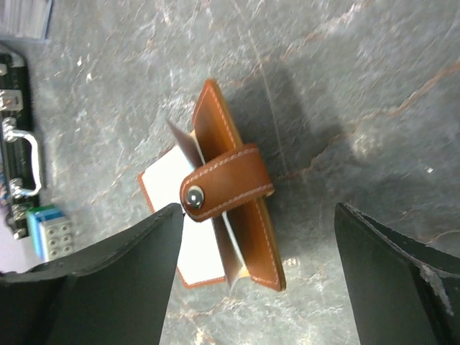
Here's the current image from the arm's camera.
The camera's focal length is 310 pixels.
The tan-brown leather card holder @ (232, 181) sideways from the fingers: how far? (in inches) 0.4 in to the left to line up with the tan-brown leather card holder.
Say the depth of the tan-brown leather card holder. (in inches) Its depth is about 5.0 in.
